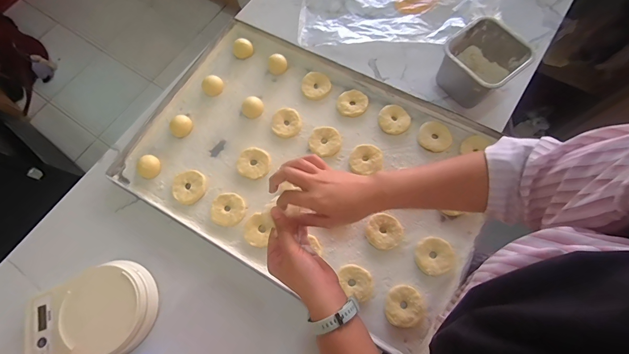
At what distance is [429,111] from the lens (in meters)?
0.55

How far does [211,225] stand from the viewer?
1.669ft

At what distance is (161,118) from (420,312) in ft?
1.88

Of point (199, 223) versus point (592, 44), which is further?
point (592, 44)

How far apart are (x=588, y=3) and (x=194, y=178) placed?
111.0 cm

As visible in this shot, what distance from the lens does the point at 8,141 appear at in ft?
3.57

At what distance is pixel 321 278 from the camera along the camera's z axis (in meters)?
0.36

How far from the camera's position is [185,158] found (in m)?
0.55

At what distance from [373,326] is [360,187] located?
0.23 m

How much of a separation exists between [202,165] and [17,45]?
1.72 meters

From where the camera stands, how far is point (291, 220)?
0.39 m

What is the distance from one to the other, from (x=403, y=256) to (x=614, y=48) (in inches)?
39.13

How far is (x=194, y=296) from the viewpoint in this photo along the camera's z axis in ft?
1.56

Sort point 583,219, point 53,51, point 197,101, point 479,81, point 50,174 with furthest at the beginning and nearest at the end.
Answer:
1. point 53,51
2. point 50,174
3. point 197,101
4. point 479,81
5. point 583,219

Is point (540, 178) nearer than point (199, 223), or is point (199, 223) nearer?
point (540, 178)

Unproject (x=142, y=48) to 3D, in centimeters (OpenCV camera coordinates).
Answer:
(-102.6, -76.8, 176.2)

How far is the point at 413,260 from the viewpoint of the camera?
0.47 meters

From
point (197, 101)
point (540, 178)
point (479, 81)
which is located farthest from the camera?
point (197, 101)

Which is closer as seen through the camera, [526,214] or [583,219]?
[583,219]

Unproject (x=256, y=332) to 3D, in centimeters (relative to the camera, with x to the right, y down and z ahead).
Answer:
(-9.0, 24.1, 45.9)

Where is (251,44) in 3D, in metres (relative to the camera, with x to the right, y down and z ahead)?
(-0.131, -0.275, 0.613)

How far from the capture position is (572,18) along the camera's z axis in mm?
865

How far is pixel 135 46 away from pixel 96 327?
181.4 centimetres
